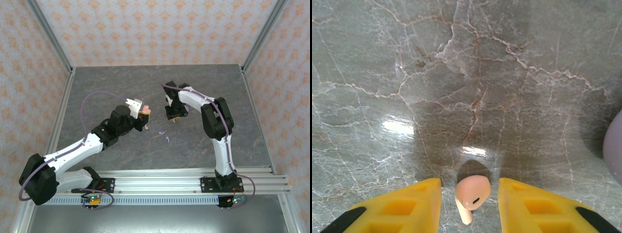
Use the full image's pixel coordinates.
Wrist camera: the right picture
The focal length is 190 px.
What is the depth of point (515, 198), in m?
0.069
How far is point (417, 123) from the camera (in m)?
0.084
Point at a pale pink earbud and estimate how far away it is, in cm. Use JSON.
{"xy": [473, 193], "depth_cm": 8.8}
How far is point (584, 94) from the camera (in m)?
0.073
